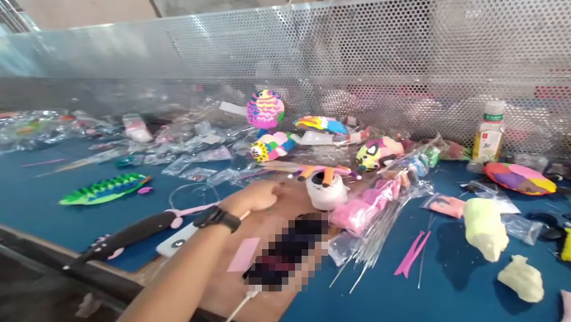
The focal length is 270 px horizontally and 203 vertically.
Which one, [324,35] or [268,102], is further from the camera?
[268,102]

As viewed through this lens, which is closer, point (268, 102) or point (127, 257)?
point (127, 257)

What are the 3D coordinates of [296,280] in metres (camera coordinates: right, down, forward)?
(0.022, 0.241, 0.456)

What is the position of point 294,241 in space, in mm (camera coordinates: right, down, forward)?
(21, 186, 512)

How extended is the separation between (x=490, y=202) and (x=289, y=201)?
0.407m

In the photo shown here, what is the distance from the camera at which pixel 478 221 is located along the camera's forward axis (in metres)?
0.347

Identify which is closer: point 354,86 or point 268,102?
point 354,86

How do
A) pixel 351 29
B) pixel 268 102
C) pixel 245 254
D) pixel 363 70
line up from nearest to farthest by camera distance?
1. pixel 245 254
2. pixel 351 29
3. pixel 363 70
4. pixel 268 102

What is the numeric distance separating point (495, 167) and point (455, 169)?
0.092 meters

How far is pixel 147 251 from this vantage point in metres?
0.604

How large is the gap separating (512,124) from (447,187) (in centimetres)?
33.7

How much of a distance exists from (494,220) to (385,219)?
190 millimetres

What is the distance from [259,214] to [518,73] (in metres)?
0.764

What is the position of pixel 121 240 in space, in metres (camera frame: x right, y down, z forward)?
(-0.278, 0.187, 0.630)

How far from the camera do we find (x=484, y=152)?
1.797 ft

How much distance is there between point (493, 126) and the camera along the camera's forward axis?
52.2 centimetres

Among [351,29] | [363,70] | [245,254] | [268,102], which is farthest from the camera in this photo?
[268,102]

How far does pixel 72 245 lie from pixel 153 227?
0.154m

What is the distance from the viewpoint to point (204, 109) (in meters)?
1.074

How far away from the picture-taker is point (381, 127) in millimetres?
731

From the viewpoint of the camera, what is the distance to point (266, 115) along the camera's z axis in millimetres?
882

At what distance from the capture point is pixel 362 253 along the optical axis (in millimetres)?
439

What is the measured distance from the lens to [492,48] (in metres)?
0.511
